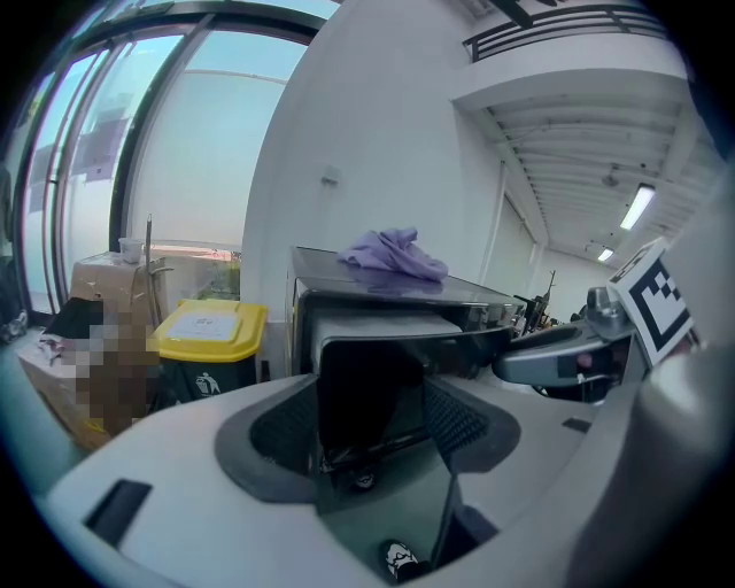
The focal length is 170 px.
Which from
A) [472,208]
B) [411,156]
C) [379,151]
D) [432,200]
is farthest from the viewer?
[472,208]

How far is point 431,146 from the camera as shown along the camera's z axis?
1.019m

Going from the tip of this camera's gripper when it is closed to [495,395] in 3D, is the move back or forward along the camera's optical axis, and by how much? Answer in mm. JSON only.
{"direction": "back", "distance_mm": 55}

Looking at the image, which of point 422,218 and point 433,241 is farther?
point 433,241

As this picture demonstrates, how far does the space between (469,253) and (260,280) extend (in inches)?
72.44

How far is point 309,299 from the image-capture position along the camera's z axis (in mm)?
114

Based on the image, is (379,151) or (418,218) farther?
(418,218)

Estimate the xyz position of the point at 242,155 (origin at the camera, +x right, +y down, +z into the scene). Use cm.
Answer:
(-72.7, -77.7, 68.8)

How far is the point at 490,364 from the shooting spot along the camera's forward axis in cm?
12.3

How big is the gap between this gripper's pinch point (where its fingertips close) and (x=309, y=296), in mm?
71

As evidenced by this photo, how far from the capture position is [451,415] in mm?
62

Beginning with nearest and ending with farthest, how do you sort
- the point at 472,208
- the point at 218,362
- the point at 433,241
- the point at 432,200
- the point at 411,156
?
the point at 218,362 < the point at 411,156 < the point at 432,200 < the point at 433,241 < the point at 472,208

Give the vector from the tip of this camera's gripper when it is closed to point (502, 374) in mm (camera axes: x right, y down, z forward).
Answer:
(101, 15, 6)

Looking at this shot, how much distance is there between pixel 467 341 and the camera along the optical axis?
0.347 ft

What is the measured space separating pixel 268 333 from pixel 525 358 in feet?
2.873

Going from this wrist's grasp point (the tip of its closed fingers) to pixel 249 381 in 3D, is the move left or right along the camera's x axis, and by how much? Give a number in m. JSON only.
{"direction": "left", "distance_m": 0.427}

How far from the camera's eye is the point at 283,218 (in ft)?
2.436

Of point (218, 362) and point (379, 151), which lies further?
point (379, 151)

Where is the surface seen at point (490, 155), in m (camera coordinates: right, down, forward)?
(1.373, -1.579, 1.436)

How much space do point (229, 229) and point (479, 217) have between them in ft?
7.134

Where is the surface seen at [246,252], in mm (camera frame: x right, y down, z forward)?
(-581, -189, 691)

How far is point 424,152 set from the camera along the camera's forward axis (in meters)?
1.008

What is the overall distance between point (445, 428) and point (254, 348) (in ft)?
1.912

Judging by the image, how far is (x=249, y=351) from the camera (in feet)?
1.482

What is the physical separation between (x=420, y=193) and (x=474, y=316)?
3.949 ft

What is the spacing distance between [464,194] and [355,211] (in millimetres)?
1136

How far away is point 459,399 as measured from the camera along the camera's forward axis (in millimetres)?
61
